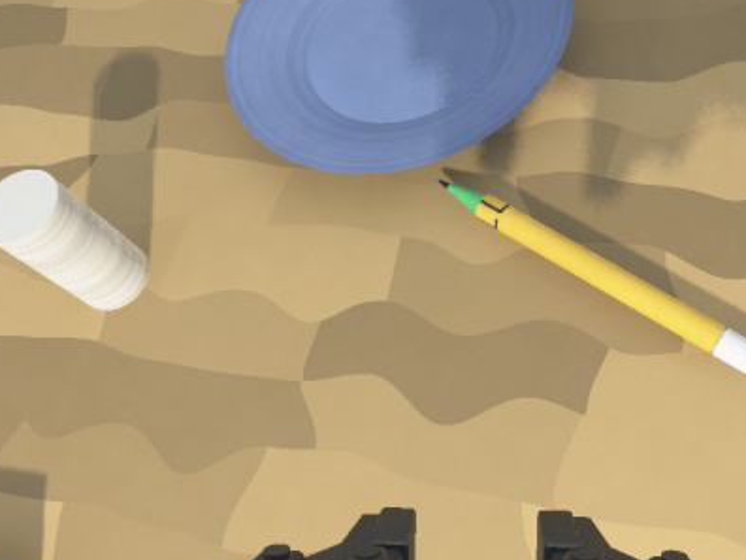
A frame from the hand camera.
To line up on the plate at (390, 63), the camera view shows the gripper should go up.
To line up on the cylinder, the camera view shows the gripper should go up.
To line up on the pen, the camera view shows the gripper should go up.
